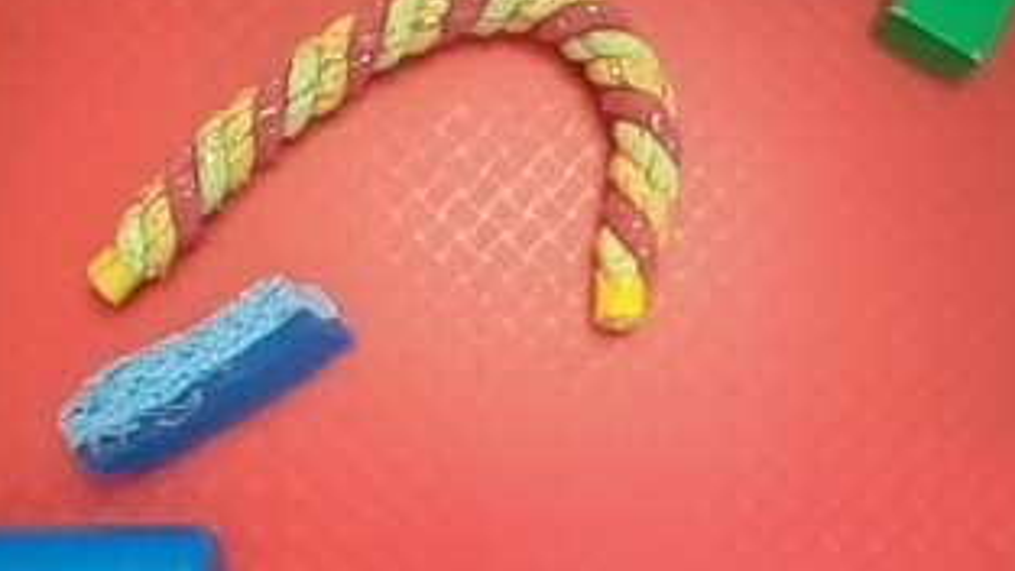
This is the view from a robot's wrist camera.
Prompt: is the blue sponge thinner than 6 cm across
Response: Yes

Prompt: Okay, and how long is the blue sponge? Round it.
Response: 7 cm

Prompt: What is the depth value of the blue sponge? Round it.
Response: 26 cm

